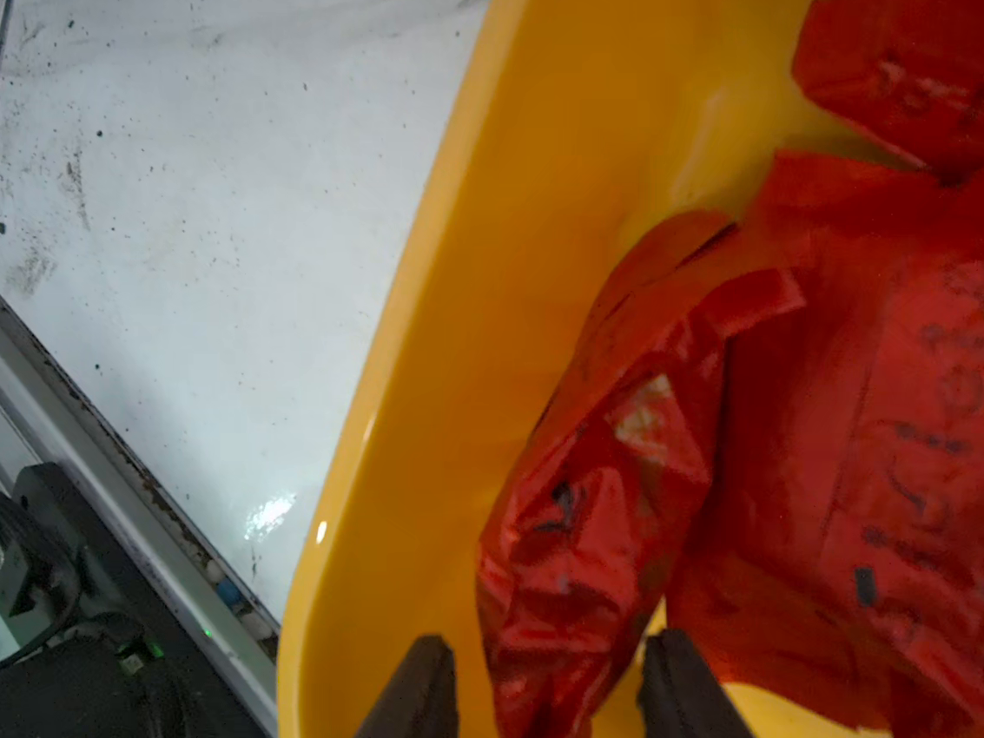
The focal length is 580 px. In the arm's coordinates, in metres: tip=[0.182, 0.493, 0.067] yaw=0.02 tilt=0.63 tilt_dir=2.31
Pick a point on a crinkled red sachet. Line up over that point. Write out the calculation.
Crinkled red sachet: at (587, 508)
Going straight down, the gripper lands at: (547, 664)
Gap right in the picture: about 0.010 m
Gap up in the picture: about 0.026 m
Picture right, in the arm's axes = (cos(yaw), sin(yaw)) = (cos(0.02), sin(0.02)) = (1.000, 0.020)
Picture up, in the arm's axes = (-sin(yaw), cos(yaw)) = (-0.020, 1.000)
Move = gap right * picture right + gap up * picture up = 0.010 * (1.000, 0.020) + 0.026 * (-0.020, 1.000) = (0.009, 0.026) m
Goal = tip + move = (0.182, 0.493) + (0.009, 0.026) = (0.191, 0.519) m
Length of the move = sqrt(0.009^2 + 0.026^2) = 0.028 m
Already lined up (within 0.02 m)? 0.028 >= 0.02, so no
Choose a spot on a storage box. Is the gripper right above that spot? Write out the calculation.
Storage box: at (532, 182)
Going straight down, the gripper lands at: (547, 664)
Gap right in the picture: about -0.002 m
Gap up in the picture: about 0.073 m
Picture right, in the arm's axes = (cos(yaw), sin(yaw)) = (cos(0.02), sin(0.02)) = (1.000, 0.020)
Picture up, in the arm's axes = (-sin(yaw), cos(yaw)) = (-0.020, 1.000)
Move = gap right * picture right + gap up * picture up = -0.002 * (1.000, 0.020) + 0.073 * (-0.020, 1.000) = (-0.003, 0.073) m
Goal = tip + move = (0.182, 0.493) + (-0.003, 0.073) = (0.179, 0.566) m
Length of the move = sqrt((-0.003)^2 + 0.073^2) = 0.073 m
Lined up (within 0.02 m)? 0.073 >= 0.02, so no
